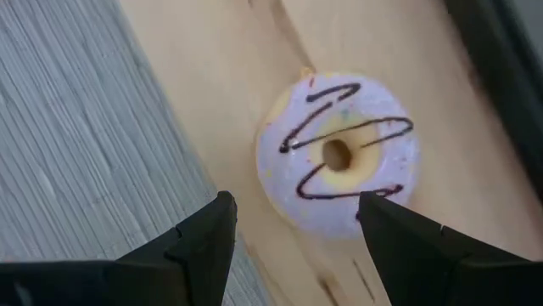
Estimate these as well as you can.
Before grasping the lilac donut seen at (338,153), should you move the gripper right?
Yes
